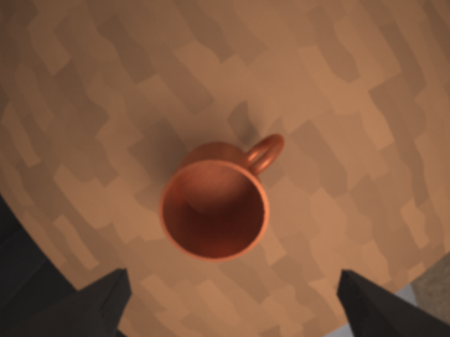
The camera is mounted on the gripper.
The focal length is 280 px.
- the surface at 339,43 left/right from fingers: Right 11 centimeters
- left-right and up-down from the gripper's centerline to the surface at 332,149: Right 10 centimeters, up 4 centimeters
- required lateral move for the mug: Left
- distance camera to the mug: 29 centimeters
